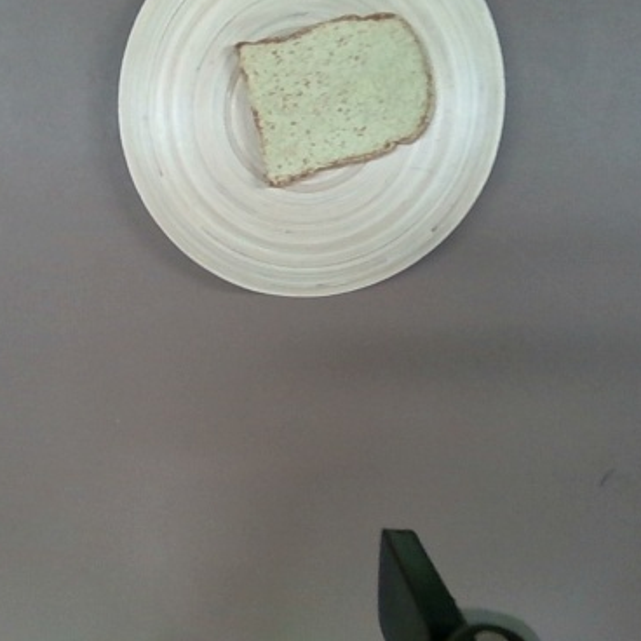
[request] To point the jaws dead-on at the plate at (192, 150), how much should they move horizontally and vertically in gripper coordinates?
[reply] To line the gripper up with the plate at (192, 150) in its own frame, it should move 0.6 in to the left and 6.4 in up.
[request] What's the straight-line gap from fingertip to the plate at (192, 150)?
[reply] From the end effector fingertips to the plate it is 17.5 in.
